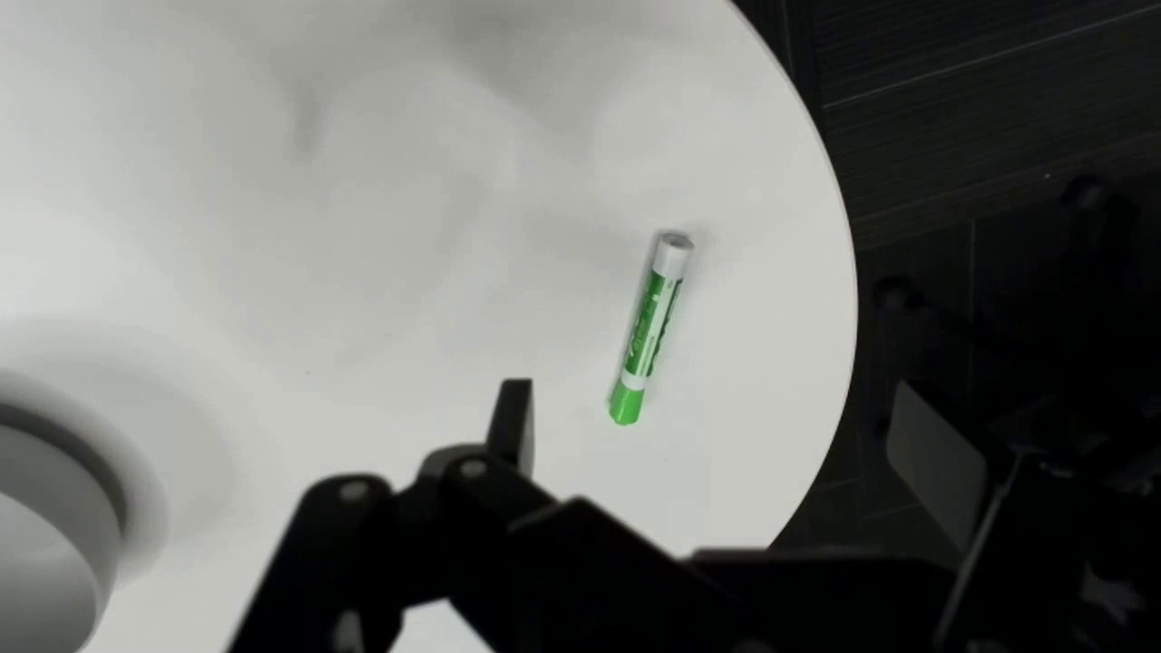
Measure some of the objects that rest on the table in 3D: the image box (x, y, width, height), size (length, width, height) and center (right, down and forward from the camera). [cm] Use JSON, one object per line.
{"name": "green marker", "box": [610, 233, 84, 192], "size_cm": [11.7, 1.9, 2.6], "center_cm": [3.5, 0.5, 37.1]}

